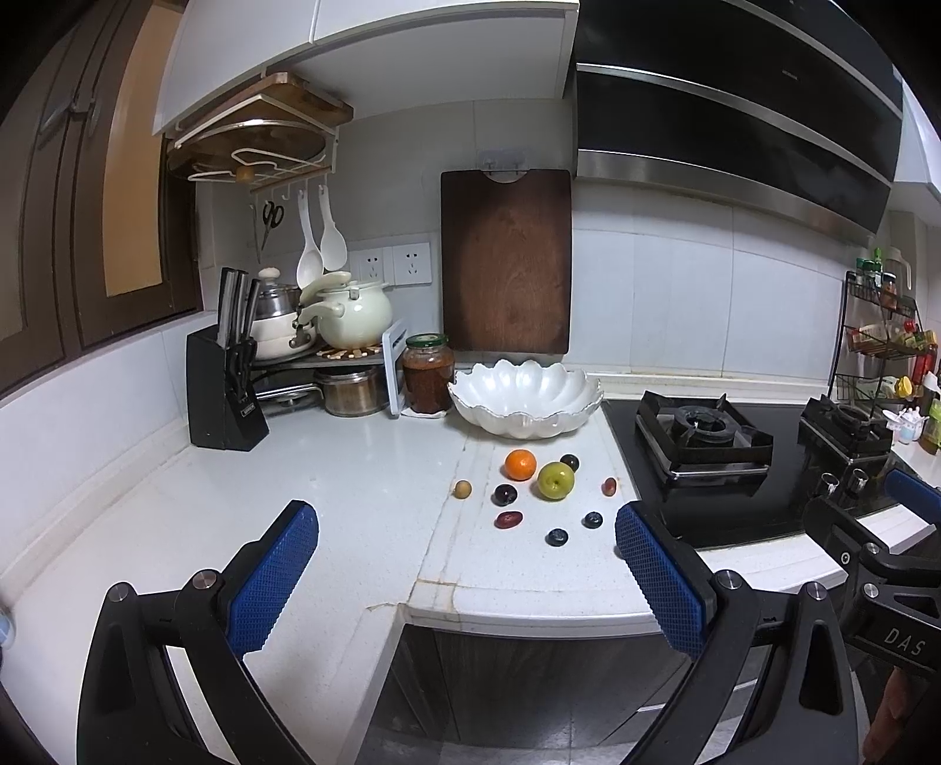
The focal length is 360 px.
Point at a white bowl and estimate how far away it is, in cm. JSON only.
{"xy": [527, 399], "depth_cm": 74.1}
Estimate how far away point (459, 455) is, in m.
0.57
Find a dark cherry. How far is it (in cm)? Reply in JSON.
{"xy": [504, 495], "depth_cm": 44.3}
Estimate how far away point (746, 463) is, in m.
0.44
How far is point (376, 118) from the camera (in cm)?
63.0
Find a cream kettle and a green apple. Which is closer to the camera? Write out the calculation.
Cream kettle: pixel (354, 314), depth ~ 66.2 cm
Green apple: pixel (557, 479), depth ~ 43.8 cm
Depths: 43.8 < 66.2
Closer to the camera: green apple
